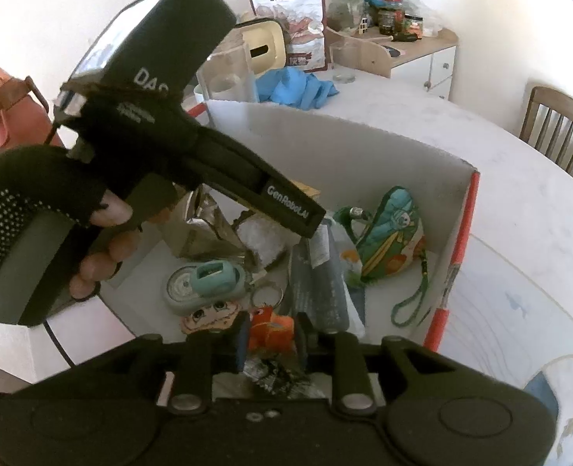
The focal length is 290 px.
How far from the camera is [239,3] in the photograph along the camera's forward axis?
55.0cm

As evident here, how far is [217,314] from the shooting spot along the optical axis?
0.211m

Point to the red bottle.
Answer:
(3, 110)

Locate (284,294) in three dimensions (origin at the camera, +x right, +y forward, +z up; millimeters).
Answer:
(-2, 240, -52)

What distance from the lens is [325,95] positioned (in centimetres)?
46.3

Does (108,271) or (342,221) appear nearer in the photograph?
(108,271)

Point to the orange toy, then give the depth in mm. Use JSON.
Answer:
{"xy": [273, 332], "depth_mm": 179}

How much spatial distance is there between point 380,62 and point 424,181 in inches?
19.34

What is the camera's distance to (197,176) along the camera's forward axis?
0.386ft

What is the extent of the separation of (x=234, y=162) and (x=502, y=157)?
0.434 meters

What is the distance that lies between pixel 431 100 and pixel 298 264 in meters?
0.461

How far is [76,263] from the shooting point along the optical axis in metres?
0.108

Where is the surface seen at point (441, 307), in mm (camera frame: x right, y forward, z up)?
(77, 126, -36)

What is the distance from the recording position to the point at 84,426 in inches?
1.45

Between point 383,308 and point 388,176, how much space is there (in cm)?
11.0

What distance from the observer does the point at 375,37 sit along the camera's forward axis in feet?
2.359

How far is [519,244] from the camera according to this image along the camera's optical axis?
0.252 meters

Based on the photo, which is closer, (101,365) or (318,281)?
(101,365)

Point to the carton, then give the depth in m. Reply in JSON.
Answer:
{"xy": [357, 149], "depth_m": 0.231}
